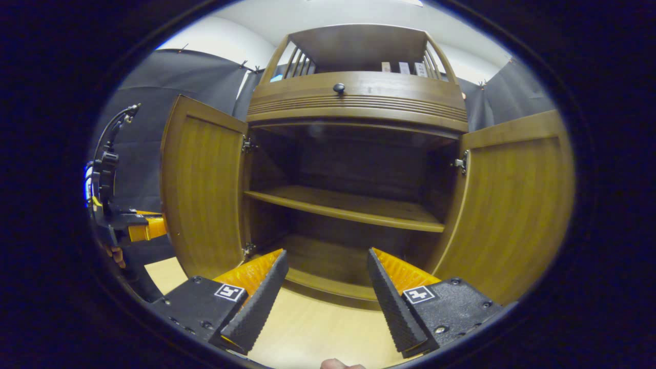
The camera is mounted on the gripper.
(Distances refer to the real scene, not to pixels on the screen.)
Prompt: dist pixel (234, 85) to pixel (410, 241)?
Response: Approximately 164.4 centimeters.

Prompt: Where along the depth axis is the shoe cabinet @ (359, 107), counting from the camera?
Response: Close to 27.1 centimeters.

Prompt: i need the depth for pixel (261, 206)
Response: 49.3 centimeters, roughly.

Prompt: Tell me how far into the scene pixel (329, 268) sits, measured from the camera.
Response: Roughly 47.3 centimeters from the viewpoint.

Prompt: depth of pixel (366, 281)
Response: Its depth is about 41.6 centimeters.

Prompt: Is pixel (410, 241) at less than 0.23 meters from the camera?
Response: no

